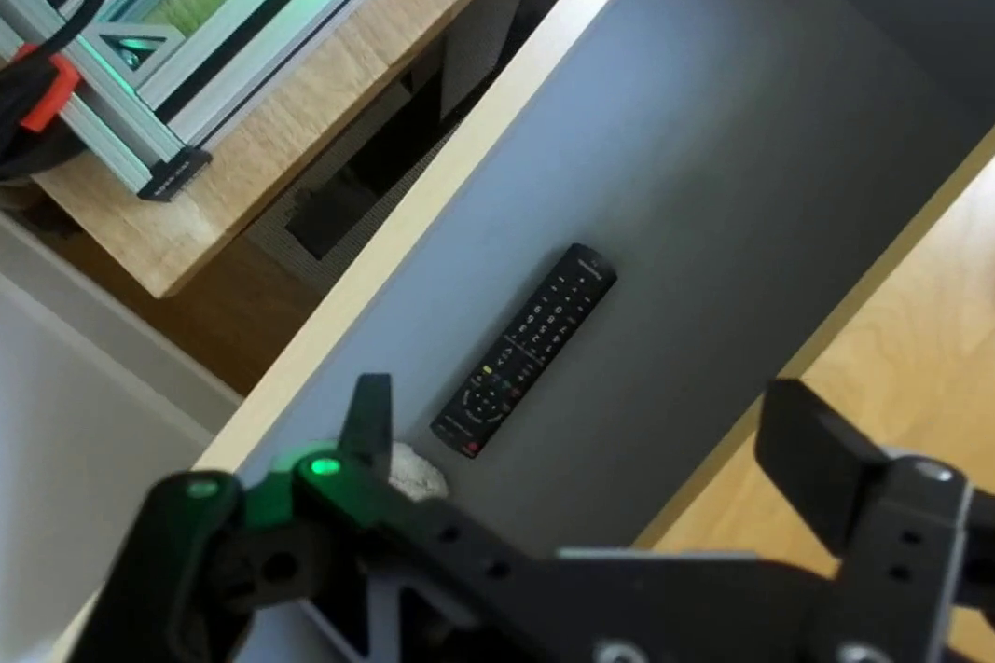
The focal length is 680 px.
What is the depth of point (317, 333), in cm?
42.9
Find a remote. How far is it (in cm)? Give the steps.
Position in the image: (572, 291)
Edge pixels: (449, 446), (599, 254)
Apparent span = sqrt((599 - 449)^2 + (446 - 254)^2) = 244 px
Real span ≈ 21.1 cm
Depth = focal length * real span / apparent span = 680 * 21.1 / 244 = 58.8 cm
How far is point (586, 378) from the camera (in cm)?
62.7
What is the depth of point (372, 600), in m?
0.098
